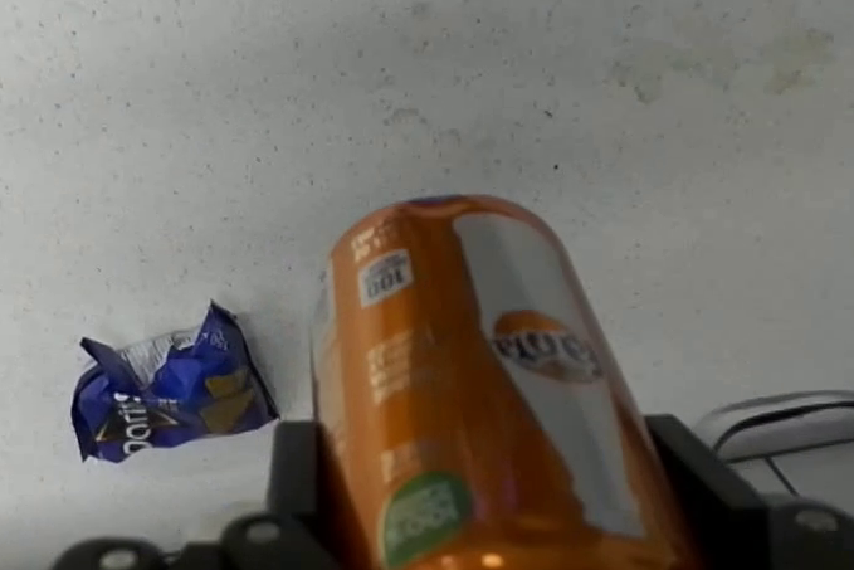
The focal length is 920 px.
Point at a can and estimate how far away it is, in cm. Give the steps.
Location: (452, 354)
Opposite edges: (322, 429), (633, 404)
Apparent size = √((633 − 322)² + (429 − 404)²) = 312 px
Actual size ≈ 5.0 cm
Depth = focal length × actual size / apparent size = 920 × 5.0 / 312 = 14.7 cm
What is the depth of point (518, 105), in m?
0.551
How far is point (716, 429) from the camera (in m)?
0.725
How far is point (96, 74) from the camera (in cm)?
51.2
